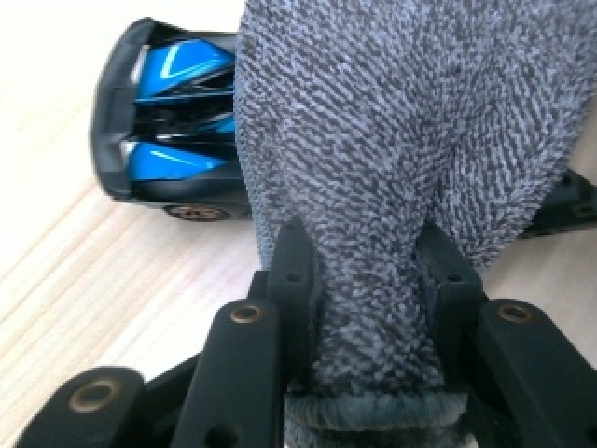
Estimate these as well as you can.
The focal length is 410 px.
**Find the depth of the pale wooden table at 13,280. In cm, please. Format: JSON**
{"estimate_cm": 16.8}

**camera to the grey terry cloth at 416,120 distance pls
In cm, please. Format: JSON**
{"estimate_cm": 8.7}

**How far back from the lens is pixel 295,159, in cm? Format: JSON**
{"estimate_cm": 8.9}

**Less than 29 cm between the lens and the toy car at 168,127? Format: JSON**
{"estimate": true}

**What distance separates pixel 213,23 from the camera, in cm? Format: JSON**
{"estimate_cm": 18.6}

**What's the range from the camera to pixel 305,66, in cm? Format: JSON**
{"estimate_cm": 9.2}

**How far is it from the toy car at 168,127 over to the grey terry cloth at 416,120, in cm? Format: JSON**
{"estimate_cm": 9.1}

